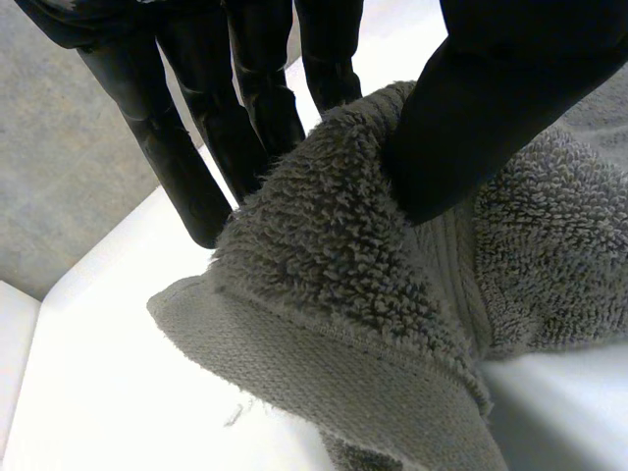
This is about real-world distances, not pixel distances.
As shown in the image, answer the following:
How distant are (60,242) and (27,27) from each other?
0.342m

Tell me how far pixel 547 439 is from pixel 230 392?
191 millimetres

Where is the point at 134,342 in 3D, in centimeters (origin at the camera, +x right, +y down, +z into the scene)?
(-18.1, 10.5, 38.6)

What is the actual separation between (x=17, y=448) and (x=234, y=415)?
30.7 cm

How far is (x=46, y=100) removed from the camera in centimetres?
60.3

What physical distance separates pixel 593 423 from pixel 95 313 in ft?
1.728

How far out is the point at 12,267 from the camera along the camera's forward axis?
0.662 m

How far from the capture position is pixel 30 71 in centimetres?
58.2

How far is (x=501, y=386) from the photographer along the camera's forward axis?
163mm

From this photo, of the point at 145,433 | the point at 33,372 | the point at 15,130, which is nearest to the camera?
the point at 145,433

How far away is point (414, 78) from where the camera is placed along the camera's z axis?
16.17 inches

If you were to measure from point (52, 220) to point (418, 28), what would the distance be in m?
0.661

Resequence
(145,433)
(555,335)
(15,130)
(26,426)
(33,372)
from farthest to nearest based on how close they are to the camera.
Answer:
(15,130), (33,372), (26,426), (145,433), (555,335)

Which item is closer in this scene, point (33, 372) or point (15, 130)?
point (33, 372)

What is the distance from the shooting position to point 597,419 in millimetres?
144

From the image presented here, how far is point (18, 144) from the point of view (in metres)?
0.606

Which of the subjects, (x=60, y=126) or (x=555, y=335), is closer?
(x=555, y=335)

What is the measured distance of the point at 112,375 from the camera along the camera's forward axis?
37.2 cm

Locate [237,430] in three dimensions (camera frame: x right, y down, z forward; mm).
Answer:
(-48, 120, 240)

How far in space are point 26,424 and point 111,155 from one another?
17.12 inches

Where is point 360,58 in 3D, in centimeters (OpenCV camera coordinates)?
(6.5, -25.8, 54.8)

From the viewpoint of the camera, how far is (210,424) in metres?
0.256

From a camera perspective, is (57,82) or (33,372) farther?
(57,82)
